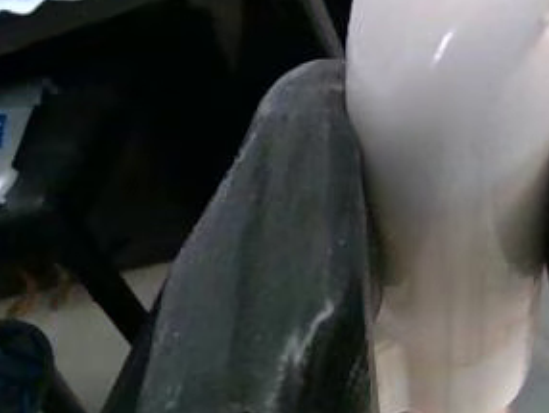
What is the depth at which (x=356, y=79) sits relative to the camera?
7.2cm

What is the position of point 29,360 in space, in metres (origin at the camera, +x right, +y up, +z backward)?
(-0.298, -0.185, -1.041)

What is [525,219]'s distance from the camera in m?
0.08

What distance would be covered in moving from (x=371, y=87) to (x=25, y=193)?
923 mm

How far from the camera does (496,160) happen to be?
6.8 centimetres

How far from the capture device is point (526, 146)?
0.07m

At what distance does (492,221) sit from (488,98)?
17mm

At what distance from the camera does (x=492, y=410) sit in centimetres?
11.5

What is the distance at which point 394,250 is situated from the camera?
82 mm

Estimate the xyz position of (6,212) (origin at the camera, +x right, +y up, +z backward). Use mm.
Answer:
(-302, -3, -939)

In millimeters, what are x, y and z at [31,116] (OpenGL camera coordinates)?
(-304, 117, -1019)

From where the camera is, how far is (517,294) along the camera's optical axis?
0.09m

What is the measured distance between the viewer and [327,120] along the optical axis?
0.07 metres

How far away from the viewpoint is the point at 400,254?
0.08 metres
